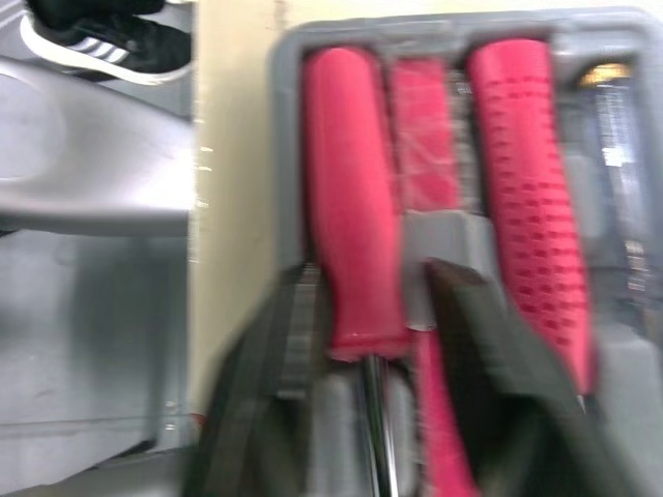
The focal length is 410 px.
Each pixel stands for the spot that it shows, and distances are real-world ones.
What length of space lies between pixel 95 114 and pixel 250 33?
14.3 centimetres

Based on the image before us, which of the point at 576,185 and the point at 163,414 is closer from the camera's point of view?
the point at 576,185

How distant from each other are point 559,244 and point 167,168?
231 mm

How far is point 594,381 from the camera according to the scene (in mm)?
102

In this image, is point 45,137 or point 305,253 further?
point 45,137

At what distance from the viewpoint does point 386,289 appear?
97mm

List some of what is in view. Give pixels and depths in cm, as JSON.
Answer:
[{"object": "outermost red handle", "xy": [351, 206], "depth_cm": 10.0}]

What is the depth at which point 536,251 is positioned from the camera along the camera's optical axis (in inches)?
4.16

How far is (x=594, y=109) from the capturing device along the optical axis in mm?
113

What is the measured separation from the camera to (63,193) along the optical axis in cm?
21.9

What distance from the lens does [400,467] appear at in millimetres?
99

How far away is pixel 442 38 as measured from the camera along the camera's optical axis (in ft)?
0.364

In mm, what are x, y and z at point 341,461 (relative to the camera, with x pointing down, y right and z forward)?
(53, 3, 101)

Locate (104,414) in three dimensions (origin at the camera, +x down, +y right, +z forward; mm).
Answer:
(328, -447, 790)

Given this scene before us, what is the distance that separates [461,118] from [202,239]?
0.084 m

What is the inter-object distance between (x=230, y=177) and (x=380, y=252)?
0.056 meters

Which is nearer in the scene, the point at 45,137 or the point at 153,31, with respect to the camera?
the point at 45,137

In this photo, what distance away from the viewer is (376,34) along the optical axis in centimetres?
11.0
